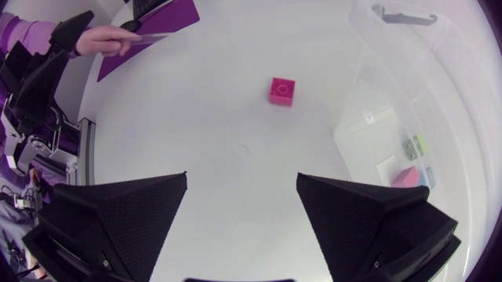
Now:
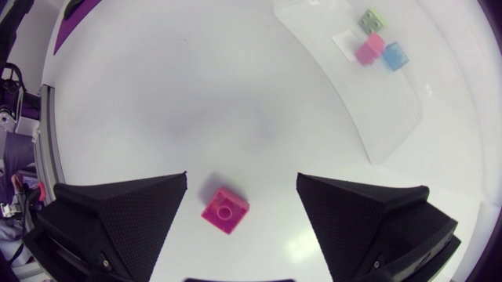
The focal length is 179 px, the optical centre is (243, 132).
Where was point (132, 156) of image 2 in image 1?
[181, 240]
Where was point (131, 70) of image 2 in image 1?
[187, 159]
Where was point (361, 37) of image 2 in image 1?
[402, 163]
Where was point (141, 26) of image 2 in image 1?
[199, 108]
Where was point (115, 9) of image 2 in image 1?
[169, 66]
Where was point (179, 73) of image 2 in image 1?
[237, 184]
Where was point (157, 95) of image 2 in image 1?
[213, 198]
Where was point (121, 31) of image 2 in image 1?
[177, 104]
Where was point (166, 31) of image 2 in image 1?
[227, 129]
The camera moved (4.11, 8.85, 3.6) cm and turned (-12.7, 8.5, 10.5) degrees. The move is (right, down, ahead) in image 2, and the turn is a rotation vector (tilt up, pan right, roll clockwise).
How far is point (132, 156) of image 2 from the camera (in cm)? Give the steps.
Match in image 1: (181, 240)
Lens distortion: too large to triangulate
Depth ≈ 18.1 cm
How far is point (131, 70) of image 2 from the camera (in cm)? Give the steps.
Match in image 1: (187, 159)
Lens distortion: too large to triangulate
Depth ≈ 19.7 cm
